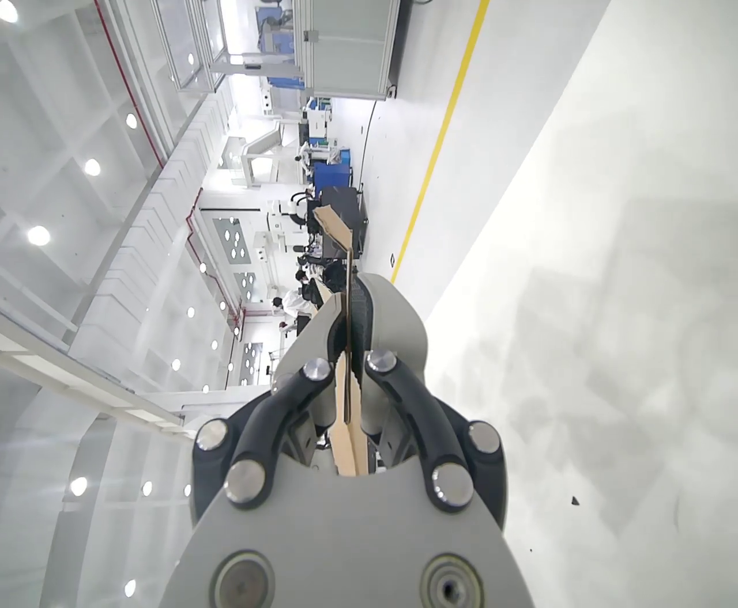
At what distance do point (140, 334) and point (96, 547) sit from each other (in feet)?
9.95

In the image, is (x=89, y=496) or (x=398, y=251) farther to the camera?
(x=89, y=496)

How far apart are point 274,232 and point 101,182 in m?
3.42

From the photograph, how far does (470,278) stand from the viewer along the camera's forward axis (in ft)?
1.22

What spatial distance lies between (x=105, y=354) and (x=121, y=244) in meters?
1.86

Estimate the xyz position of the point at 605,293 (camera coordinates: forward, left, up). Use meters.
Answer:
(0.194, -0.181, 0.000)

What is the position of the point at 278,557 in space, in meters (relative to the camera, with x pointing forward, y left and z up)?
(0.046, 0.015, -0.047)

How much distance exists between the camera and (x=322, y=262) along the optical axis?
370.4cm

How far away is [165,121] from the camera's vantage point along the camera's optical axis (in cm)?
526.1

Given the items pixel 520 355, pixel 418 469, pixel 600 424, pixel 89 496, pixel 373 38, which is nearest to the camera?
pixel 418 469

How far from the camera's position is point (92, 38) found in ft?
12.28

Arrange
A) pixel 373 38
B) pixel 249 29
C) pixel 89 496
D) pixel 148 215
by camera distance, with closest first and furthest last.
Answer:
pixel 373 38
pixel 249 29
pixel 89 496
pixel 148 215

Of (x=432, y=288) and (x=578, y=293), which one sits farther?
(x=432, y=288)

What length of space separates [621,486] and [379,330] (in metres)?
0.24

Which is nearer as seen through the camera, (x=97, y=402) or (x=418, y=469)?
(x=418, y=469)

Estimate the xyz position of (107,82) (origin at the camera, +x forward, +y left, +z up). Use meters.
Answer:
(4.169, 4.324, 3.582)

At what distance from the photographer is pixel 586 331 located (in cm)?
21.1

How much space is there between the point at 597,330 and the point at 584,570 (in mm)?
205

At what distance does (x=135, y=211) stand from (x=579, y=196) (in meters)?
6.57

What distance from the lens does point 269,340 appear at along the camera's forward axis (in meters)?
7.30

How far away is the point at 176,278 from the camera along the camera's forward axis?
5873 millimetres

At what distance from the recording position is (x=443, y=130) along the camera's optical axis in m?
1.66

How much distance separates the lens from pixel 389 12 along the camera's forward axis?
6.448ft
